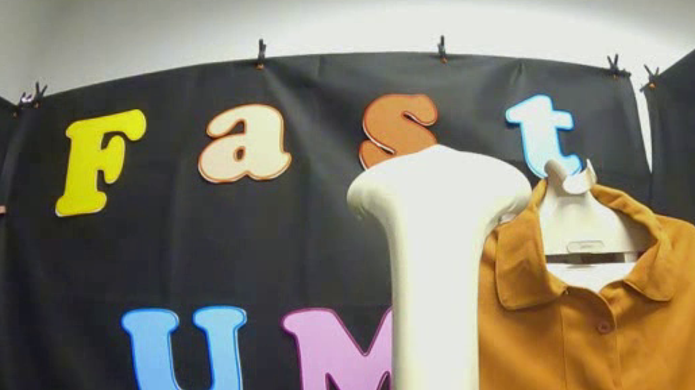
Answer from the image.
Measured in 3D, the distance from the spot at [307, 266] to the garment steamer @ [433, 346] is 0.917 meters.
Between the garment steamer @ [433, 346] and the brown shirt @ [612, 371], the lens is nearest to the garment steamer.
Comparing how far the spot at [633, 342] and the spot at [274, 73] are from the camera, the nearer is the spot at [633, 342].
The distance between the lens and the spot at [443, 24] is 1.345 meters.
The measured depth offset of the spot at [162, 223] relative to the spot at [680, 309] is 0.644 meters.
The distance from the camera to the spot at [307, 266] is 1.024 meters.
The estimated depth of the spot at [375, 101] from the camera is 1.185 meters.
